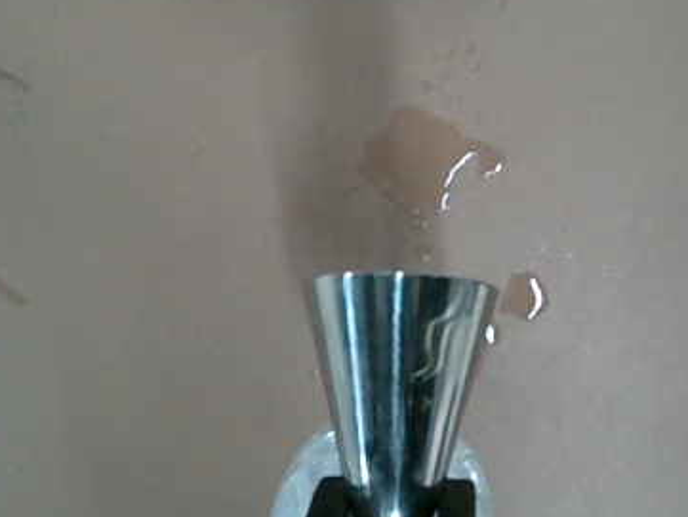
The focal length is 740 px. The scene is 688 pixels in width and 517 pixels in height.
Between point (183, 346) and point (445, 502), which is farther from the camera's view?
point (183, 346)

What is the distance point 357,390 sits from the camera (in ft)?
0.47

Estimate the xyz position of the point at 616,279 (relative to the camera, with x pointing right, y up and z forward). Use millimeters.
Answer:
(138, -11, 360)

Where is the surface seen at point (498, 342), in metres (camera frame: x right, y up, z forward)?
(0.082, -0.044, 0.384)

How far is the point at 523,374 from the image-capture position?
1.267 ft

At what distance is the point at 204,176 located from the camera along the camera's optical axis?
386mm

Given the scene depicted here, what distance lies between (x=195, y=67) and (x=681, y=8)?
0.751 ft

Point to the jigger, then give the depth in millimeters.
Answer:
(401, 359), 140 millimeters

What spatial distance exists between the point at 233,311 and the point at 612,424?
0.21 m

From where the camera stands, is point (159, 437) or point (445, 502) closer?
point (445, 502)

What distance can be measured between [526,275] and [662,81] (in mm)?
114

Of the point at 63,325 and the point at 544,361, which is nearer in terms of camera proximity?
the point at 544,361

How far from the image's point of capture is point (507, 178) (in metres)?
0.36

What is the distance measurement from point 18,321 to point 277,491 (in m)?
0.17

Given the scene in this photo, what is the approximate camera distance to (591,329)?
1.218ft

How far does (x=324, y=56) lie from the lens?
0.35 m

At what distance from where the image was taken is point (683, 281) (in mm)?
354

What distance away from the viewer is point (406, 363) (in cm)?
14.0
